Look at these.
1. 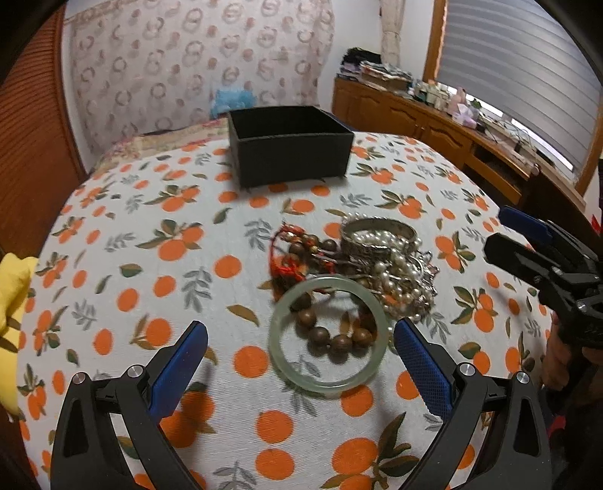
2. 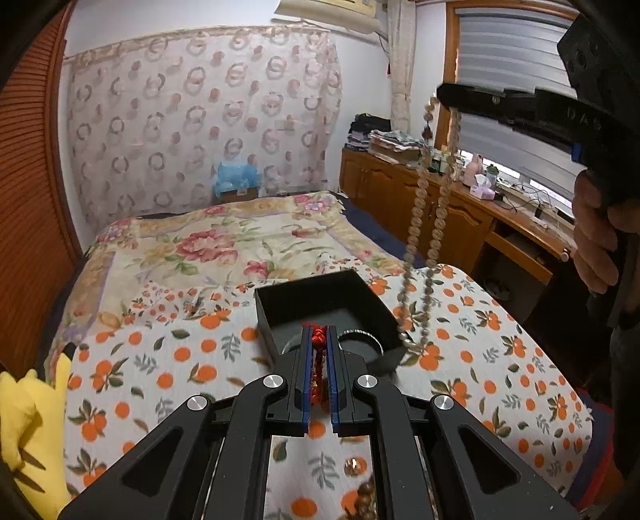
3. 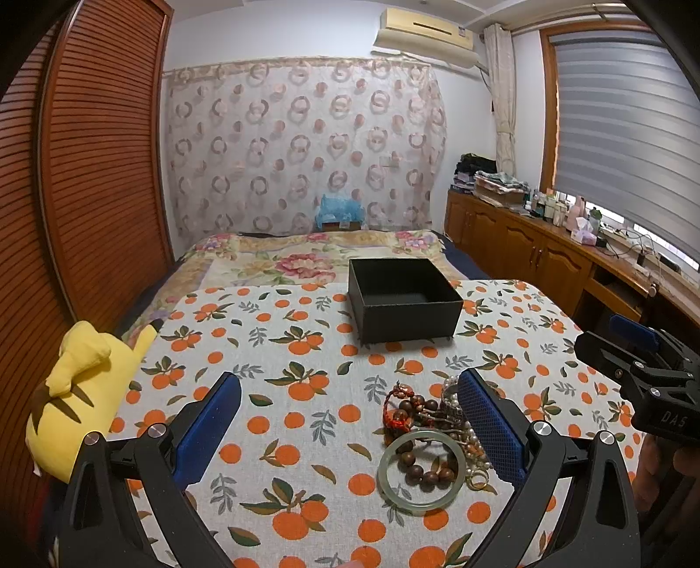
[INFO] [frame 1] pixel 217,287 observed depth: 15.8 centimetres
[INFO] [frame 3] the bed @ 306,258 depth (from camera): 127.1 centimetres
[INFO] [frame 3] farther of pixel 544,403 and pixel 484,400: pixel 544,403
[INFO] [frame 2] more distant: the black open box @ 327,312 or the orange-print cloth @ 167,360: the black open box
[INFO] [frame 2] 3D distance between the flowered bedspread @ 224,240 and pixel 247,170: 105.9 centimetres
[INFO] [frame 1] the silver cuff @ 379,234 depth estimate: 17.9 centimetres
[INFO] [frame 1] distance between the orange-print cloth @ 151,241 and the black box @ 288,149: 16.0 centimetres
